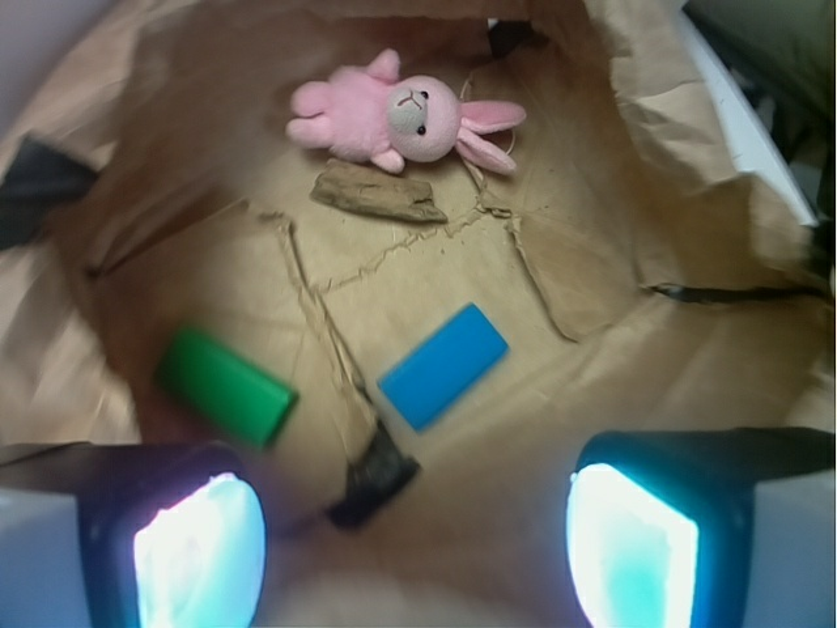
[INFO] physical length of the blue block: 6.2 cm.
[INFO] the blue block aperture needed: 3.1 cm.
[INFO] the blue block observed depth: 21.1 cm.
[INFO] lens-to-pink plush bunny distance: 19.6 cm.
